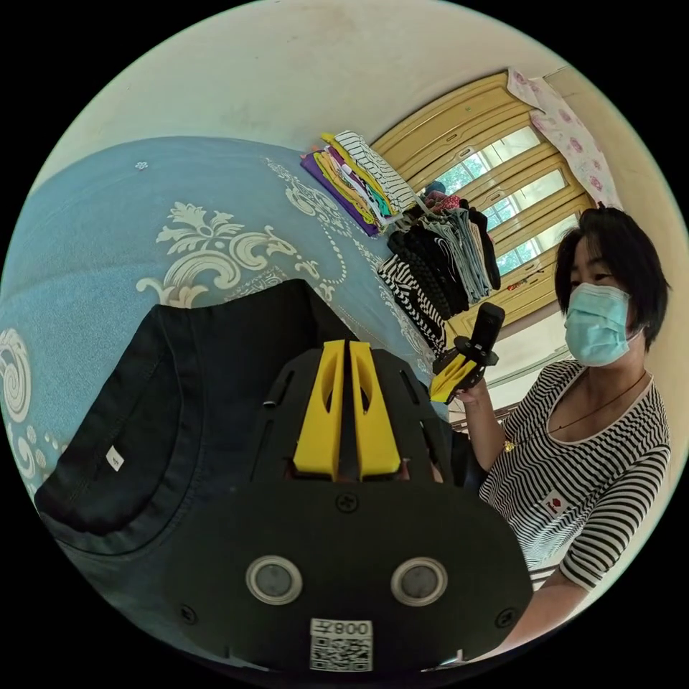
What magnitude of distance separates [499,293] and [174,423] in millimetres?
1830

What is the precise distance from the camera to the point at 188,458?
109 mm

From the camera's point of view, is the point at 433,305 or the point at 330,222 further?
the point at 433,305

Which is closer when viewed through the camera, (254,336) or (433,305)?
(254,336)

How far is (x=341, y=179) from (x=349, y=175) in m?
0.030

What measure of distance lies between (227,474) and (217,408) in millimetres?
56

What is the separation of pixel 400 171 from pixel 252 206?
1.197 metres

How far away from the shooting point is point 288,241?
0.300 m

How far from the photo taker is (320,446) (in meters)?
0.066

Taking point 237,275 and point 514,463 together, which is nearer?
point 237,275

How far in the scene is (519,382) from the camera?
1.591 meters

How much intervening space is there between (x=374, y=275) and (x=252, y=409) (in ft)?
1.368

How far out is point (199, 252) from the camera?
0.175 meters

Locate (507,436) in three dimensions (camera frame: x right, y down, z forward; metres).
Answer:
(0.411, 0.224, 0.395)

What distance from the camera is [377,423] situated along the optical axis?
0.073 metres

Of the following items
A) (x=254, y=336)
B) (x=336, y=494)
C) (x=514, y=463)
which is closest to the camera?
(x=336, y=494)

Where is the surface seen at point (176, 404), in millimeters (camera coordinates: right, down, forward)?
(-131, 42, 117)

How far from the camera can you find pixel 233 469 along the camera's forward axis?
0.131m

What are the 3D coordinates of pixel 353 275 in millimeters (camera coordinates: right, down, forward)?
(11, -153, 404)

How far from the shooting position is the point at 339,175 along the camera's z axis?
0.507 metres

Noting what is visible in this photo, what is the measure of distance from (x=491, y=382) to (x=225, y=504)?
2309 millimetres

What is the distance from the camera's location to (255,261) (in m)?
0.236

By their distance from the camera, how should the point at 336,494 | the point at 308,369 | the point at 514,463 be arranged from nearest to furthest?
the point at 336,494 < the point at 308,369 < the point at 514,463
